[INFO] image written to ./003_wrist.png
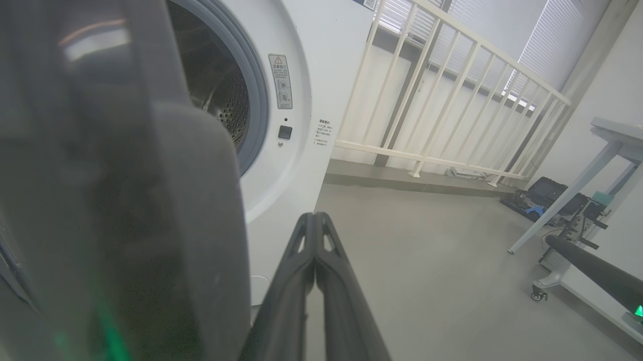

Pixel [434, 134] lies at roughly 1.51 m from the camera.
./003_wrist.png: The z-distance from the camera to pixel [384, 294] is 0.75 m.
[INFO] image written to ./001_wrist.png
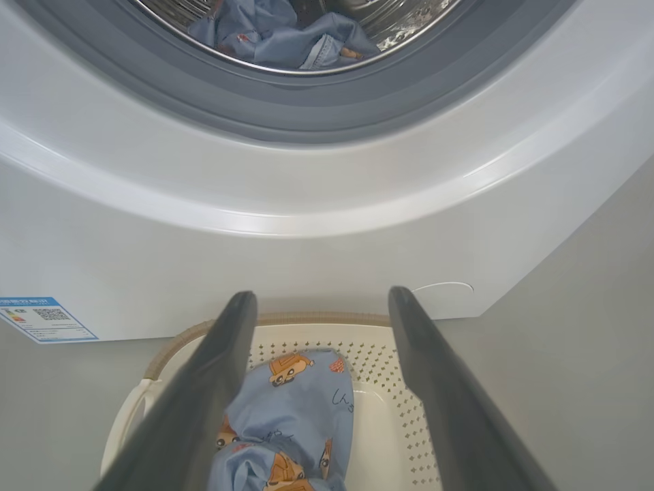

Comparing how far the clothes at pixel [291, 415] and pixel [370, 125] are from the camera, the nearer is pixel [370, 125].
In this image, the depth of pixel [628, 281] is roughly 0.60 m.
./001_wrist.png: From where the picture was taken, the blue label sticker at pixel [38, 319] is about 0.34 m away.
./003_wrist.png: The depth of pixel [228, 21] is 0.31 m.
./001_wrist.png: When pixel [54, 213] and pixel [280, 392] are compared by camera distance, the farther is pixel [280, 392].
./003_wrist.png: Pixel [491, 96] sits 1.50 m from the camera.
